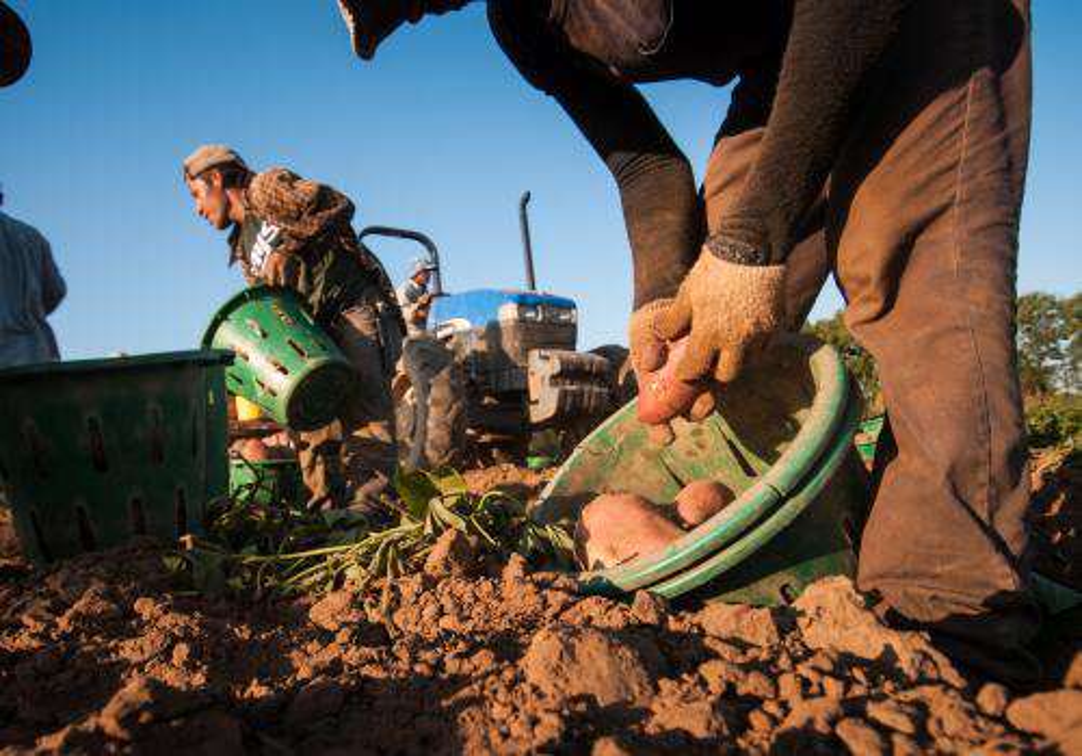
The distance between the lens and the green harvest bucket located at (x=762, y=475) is 130.8 cm.
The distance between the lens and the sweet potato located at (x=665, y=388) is 134.5 cm.
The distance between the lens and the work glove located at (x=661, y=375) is 135.5 cm.
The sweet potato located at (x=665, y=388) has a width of 7.6 cm.
